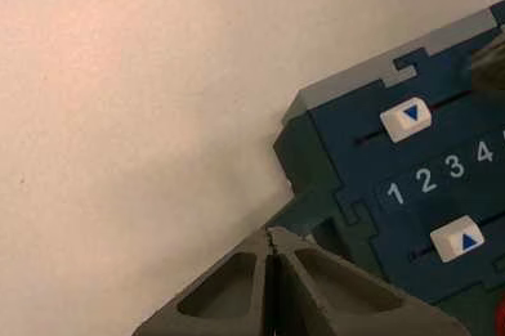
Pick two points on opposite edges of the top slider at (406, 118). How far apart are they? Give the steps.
True size ≈ 1.9 cm
Edge pixels: (386, 129), (428, 108)
Size in the image = √((428 - 386)² + (129 - 108)²) = 47 px
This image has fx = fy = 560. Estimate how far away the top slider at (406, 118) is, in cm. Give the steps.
Depth = focal length · true size / size in the image = 560 · 1.9 / 47 = 22.6 cm
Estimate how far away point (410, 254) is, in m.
0.241
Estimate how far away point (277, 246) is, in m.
0.125
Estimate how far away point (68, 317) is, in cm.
31.7
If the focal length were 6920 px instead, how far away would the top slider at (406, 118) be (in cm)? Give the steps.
Depth = focal length · true size / size in the image = 6920 · 1.9 / 47 = 279.7 cm
